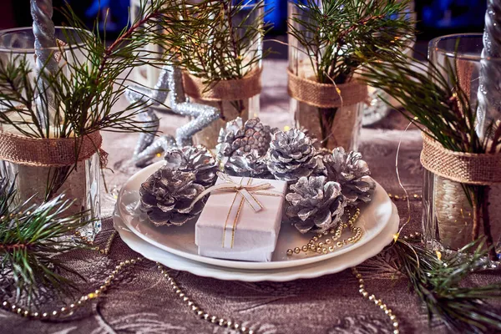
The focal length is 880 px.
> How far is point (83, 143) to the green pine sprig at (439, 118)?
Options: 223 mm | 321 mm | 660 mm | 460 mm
321 mm
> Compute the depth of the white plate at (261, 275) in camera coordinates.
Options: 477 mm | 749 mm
749 mm
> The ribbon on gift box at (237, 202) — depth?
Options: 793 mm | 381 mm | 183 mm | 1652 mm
793 mm
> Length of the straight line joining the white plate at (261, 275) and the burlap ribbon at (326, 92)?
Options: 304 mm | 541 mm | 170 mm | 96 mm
304 mm
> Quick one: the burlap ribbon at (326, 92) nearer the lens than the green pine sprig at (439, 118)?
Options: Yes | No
No
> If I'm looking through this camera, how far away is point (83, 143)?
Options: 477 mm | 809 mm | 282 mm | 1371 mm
809 mm
